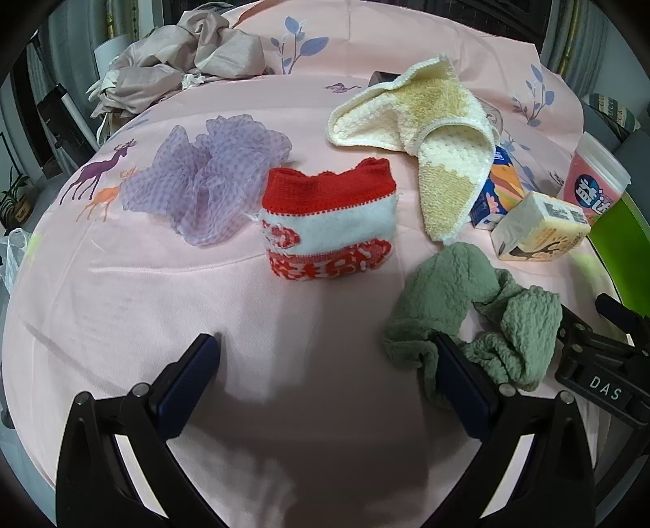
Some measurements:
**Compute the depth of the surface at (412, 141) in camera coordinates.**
16.2cm

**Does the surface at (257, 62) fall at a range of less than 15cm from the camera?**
No

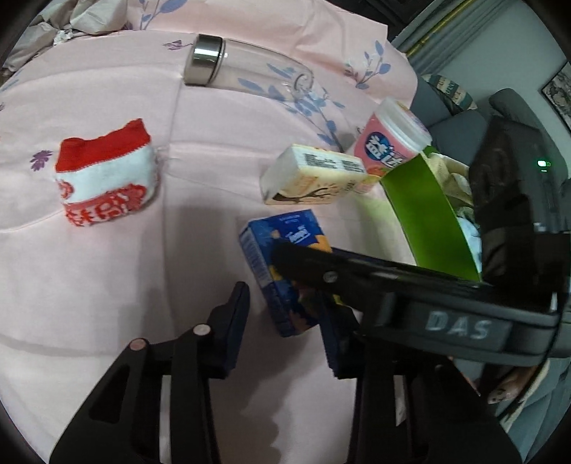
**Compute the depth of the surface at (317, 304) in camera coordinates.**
10.5cm

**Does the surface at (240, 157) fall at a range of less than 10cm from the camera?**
No

